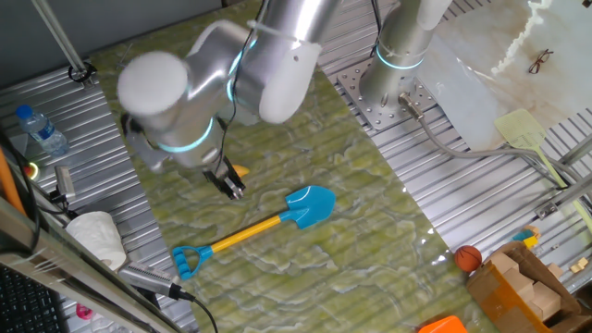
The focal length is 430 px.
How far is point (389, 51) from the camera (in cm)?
105.0
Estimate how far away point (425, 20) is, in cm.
93.6
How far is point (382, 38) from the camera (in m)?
1.053
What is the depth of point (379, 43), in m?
1.076
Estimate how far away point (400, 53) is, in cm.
103.7
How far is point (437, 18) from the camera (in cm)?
95.2
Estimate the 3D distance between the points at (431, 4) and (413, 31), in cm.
9.6
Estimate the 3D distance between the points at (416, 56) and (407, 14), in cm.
13.6
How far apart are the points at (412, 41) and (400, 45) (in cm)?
3.1
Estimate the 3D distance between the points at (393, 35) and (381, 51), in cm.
7.2
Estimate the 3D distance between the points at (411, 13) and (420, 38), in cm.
7.9
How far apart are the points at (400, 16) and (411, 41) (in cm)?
6.6
